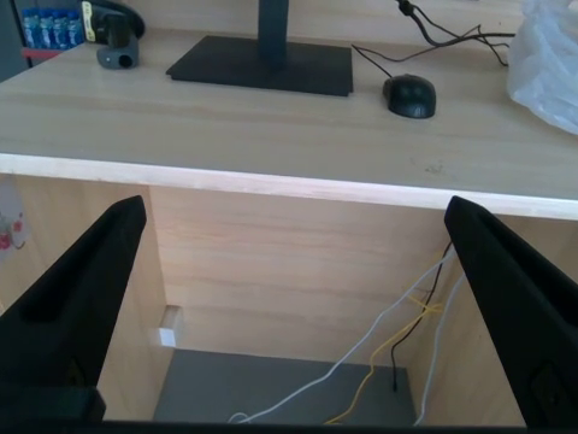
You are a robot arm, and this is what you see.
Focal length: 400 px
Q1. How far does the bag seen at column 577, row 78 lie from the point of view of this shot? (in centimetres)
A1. 39.0

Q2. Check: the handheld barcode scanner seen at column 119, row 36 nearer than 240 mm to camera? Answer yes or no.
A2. No.

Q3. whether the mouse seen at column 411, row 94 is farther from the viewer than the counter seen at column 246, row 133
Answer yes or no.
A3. Yes.

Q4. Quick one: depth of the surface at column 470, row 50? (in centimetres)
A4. 68.5

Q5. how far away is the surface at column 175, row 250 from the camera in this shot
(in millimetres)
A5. 953

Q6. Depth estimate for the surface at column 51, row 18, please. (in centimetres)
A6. 148.5

